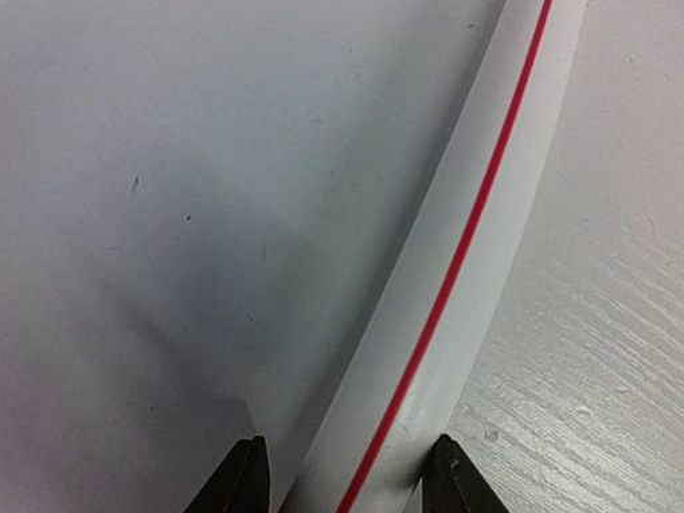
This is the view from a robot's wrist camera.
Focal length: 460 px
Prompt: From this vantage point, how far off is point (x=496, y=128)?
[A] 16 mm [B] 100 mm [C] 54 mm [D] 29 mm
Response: B

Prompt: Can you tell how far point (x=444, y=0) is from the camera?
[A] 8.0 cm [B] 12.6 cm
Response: B

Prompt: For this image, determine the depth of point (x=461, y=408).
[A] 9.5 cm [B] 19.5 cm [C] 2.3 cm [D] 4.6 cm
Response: A

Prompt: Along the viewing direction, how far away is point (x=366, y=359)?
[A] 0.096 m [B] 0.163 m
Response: A

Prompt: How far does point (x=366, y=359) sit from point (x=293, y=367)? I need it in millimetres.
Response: 22 mm

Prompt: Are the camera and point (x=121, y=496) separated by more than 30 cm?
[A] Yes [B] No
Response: B

